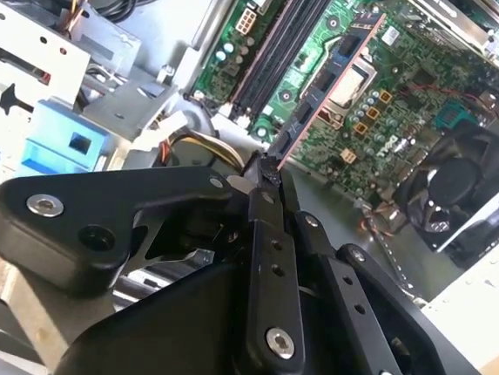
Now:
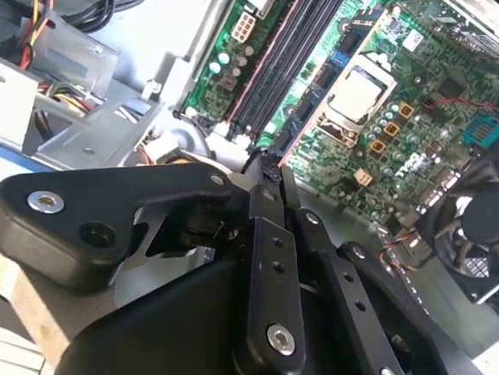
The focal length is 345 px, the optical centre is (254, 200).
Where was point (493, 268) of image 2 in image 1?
[450, 223]
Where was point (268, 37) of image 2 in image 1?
[267, 30]
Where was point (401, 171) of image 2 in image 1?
[381, 151]
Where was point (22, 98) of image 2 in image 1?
[77, 67]
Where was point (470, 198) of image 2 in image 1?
[437, 170]
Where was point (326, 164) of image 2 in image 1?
[316, 144]
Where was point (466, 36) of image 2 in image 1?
[431, 31]
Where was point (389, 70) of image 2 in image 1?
[370, 61]
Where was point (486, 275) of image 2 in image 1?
[444, 229]
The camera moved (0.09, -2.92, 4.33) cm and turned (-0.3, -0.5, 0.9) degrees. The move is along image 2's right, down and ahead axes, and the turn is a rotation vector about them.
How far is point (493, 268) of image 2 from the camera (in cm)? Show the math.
Match in image 1: (450, 223)
Lens distortion: small
Corrected for the turn = (450, 223) rotated by (0.3, 0.5, -0.9) degrees = (454, 218)
Disparity in y = 218 − 268 = -50 px
Pixels from centre = 218 − 200 = 18 px
Depth = (focal length × move down − pixels from centre × move ahead) / disparity = (345 × (-2.92) − 18 × 4.33) / (-50) = (-1007.4 − 77.94) / (-50) = -1085.34 / (-50) = 21.7 cm
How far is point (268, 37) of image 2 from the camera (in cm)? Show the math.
Match in image 1: (267, 30)
Lens distortion: small
Corrected for the turn = (267, 30) rotated by (0.3, 0.5, -0.9) degrees = (267, 27)
Disparity in y = 27 − 37 = -10 px
Pixels from centre = 27 − 200 = -173 px
Depth = (focal length × move down − pixels from centre × move ahead) / disparity = (345 × (-2.92) − (-173) × 4.33) / (-10) = (-1007.4 − (-749.09)) / (-10) = -258.31 / (-10) = 25.8 cm
